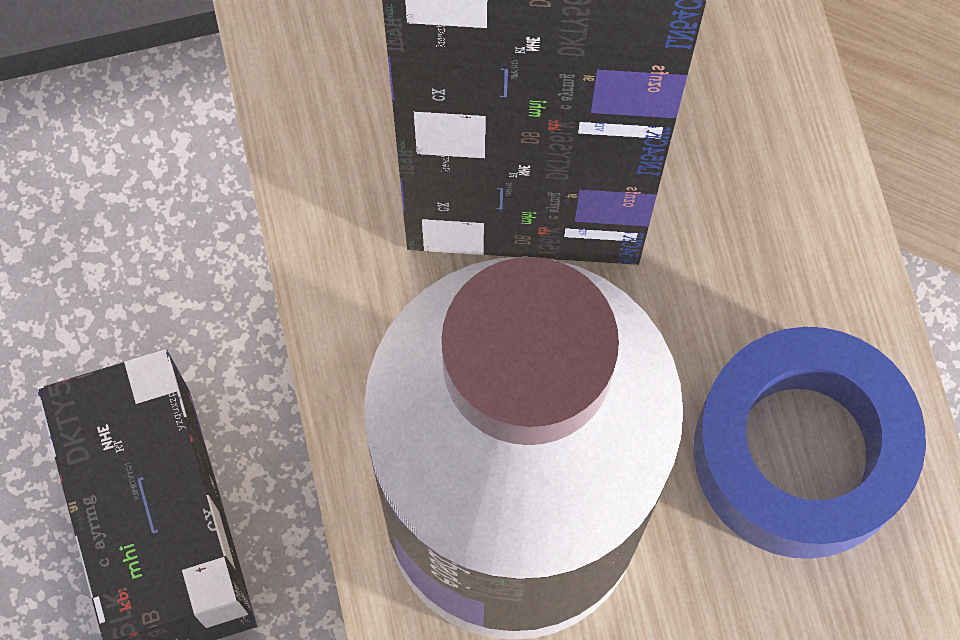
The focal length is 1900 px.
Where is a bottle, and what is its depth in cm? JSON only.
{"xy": [520, 442], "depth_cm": 32.8}
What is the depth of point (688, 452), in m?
0.47
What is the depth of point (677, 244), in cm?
48.1
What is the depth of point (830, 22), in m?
0.77
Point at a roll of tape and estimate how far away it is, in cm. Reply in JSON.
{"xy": [844, 382], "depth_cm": 45.4}
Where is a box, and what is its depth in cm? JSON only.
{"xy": [145, 504], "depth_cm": 82.4}
